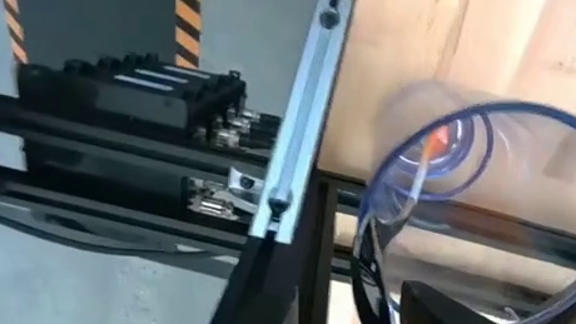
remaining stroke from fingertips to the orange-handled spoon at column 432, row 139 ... 170 mm
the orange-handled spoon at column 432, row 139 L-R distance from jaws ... 65 mm to the right
